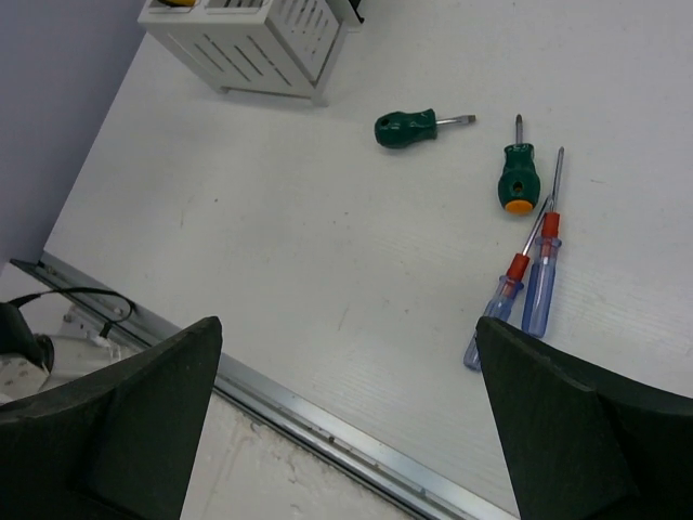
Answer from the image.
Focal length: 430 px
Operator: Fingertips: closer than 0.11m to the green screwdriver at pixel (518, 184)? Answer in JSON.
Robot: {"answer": false}
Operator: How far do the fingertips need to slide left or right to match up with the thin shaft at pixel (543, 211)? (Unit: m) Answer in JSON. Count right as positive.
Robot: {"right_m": 0.163}
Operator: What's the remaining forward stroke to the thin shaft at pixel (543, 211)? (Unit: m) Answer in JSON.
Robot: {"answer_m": 0.185}
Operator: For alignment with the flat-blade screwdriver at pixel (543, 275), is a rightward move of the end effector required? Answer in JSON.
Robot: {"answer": true}
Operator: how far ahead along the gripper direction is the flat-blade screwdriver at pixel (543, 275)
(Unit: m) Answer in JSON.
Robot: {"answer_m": 0.132}
